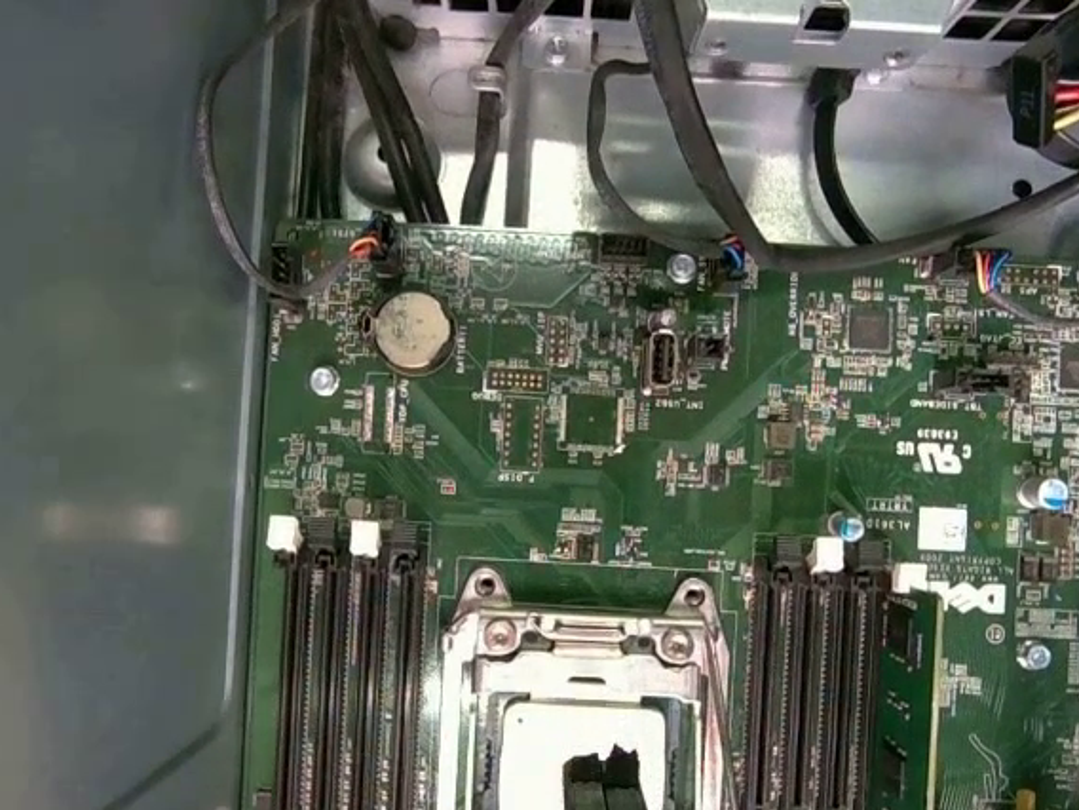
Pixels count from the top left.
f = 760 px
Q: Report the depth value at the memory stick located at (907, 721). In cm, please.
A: 17.9
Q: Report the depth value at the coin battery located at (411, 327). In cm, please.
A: 19.6
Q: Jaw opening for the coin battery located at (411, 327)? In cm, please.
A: 2.1
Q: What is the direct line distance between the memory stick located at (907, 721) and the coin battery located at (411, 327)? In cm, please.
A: 15.7
